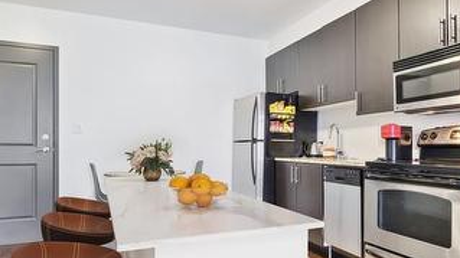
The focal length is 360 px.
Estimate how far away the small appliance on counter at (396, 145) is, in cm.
278.1
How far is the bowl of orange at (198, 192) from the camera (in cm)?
132.1
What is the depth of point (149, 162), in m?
2.330
